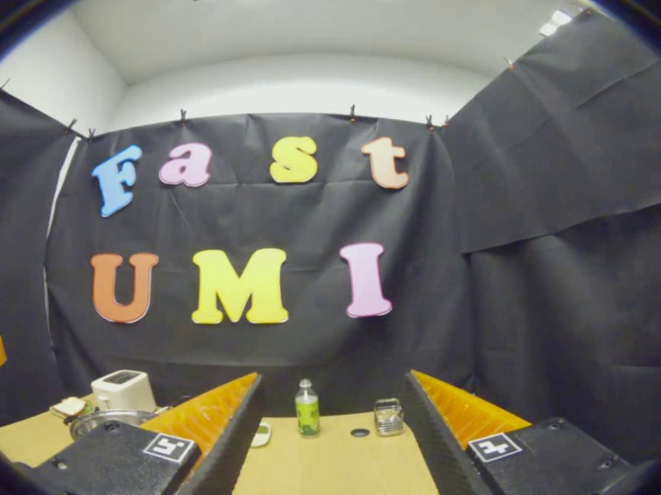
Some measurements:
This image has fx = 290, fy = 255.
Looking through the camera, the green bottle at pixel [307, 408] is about 62.8 centimetres away.
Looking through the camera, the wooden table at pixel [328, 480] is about 40.2 centimetres away.
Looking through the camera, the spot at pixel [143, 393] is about 64.5 centimetres away.
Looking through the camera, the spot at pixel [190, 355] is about 89.0 centimetres away.
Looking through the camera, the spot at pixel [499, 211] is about 87.9 centimetres away.
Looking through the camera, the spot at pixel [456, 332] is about 98.6 centimetres away.
